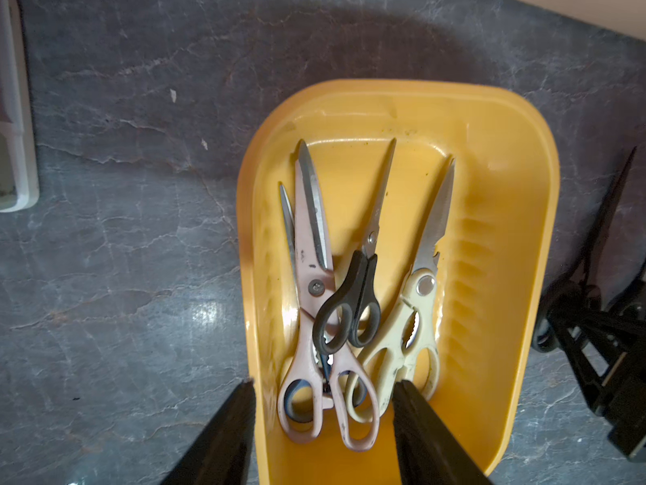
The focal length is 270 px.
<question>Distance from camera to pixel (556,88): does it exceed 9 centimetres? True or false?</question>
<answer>true</answer>
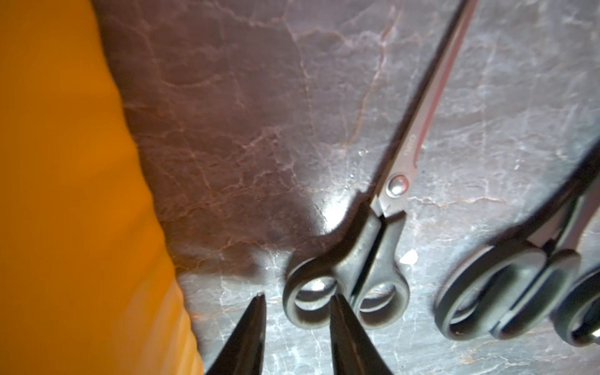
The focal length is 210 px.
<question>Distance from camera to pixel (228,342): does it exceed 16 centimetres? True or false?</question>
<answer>false</answer>
